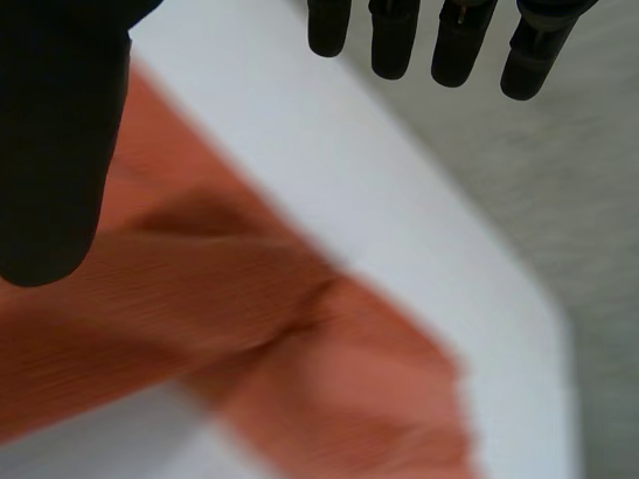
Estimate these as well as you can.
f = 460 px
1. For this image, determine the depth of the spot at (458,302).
Roughly 45.7 cm.
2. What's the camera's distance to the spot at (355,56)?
Roughly 65.2 cm.
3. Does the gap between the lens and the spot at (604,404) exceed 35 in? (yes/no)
No.
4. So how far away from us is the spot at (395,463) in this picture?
Roughly 27.6 cm.
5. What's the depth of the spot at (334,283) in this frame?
Roughly 32.1 cm.
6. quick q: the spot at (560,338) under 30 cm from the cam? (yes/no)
No.
